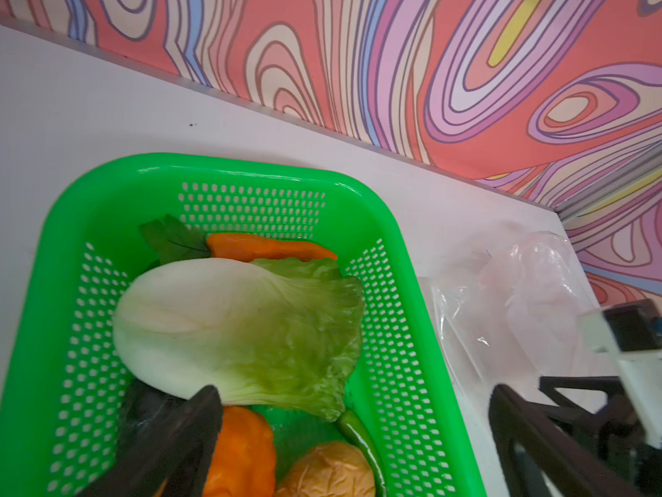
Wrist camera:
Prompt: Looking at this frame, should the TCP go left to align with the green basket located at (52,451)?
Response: yep

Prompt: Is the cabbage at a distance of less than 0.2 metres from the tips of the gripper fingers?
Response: yep

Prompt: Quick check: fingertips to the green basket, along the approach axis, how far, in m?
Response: 0.023 metres

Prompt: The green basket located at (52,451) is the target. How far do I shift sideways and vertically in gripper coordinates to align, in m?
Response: 0.153 metres left; 0.064 metres down

